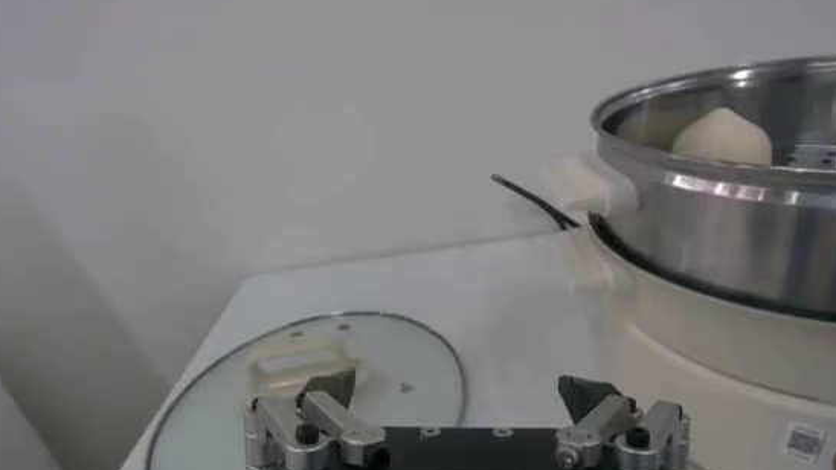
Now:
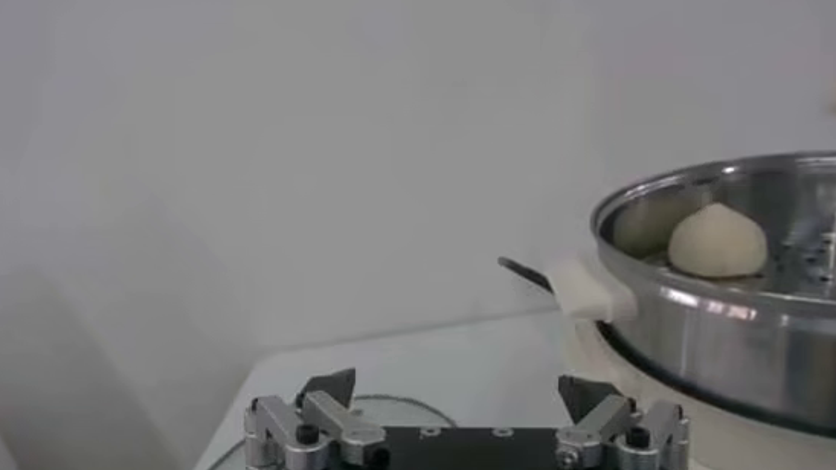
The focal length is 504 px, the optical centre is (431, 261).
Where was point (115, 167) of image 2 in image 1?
[89, 71]
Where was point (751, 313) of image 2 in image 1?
[759, 193]
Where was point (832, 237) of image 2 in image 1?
out of view
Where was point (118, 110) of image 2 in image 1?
[88, 7]
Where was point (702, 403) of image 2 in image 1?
[699, 294]
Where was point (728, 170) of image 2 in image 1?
[738, 75]
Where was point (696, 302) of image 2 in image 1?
[701, 186]
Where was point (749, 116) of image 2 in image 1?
[761, 31]
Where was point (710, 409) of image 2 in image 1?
[707, 300]
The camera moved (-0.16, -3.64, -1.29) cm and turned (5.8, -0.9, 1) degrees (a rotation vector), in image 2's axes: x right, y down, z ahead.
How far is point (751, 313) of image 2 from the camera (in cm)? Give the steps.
Match in image 1: (759, 193)
Lens distortion: small
Without the rotation = (759, 193) rotated by (-5.8, 0.9, -1) degrees = (767, 238)
Disparity in y = 238 - 313 = -75 px
Pixels from centre = 238 - 261 = -23 px
Depth = (focal length * move down - pixels from centre * move ahead) / disparity = (504 * (-3.64) - (-23) * (-1.29)) / (-75) = (-1834.56 - 29.67) / (-75) = -1864.23 / (-75) = 24.9 cm
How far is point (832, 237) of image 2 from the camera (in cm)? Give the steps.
Match in image 1: out of view, so can't triangulate
Depth: about 41.7 cm
